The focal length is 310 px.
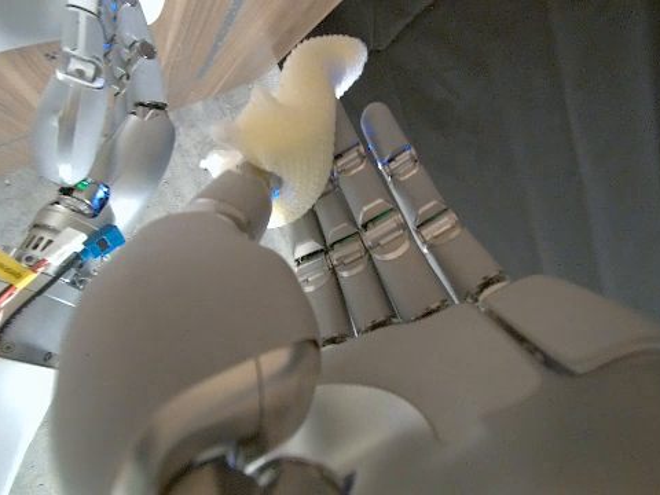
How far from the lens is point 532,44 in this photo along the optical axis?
0.393 meters

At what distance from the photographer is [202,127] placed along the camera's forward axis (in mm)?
864

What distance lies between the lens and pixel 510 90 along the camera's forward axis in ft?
1.438

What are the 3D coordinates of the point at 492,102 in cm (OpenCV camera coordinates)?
(25.0, -20.4, 46.6)

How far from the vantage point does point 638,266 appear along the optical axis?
16.39 inches

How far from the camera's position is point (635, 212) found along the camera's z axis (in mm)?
390

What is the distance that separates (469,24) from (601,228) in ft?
1.087

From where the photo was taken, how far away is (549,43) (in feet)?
1.244

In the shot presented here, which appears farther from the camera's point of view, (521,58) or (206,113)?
(206,113)

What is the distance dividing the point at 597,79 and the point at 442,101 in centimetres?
21.9

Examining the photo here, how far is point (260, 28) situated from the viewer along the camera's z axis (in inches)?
20.58

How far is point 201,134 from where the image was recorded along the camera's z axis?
867 mm

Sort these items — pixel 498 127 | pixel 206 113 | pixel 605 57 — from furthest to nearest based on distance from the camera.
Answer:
pixel 206 113, pixel 498 127, pixel 605 57

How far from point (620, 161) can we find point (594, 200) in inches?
2.27

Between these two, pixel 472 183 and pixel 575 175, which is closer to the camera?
pixel 575 175

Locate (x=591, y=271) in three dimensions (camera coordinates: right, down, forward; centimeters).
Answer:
(41.5, 3.5, 47.1)

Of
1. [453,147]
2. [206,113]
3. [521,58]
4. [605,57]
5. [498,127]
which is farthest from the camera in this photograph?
[206,113]

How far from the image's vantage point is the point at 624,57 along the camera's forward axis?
33.2cm

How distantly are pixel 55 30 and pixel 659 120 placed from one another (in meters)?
0.606

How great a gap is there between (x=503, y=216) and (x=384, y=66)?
1.131 feet

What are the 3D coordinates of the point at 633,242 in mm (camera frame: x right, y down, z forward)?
(416, -6, 407)

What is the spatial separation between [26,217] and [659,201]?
1.046 meters

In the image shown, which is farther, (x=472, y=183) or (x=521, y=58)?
(x=472, y=183)
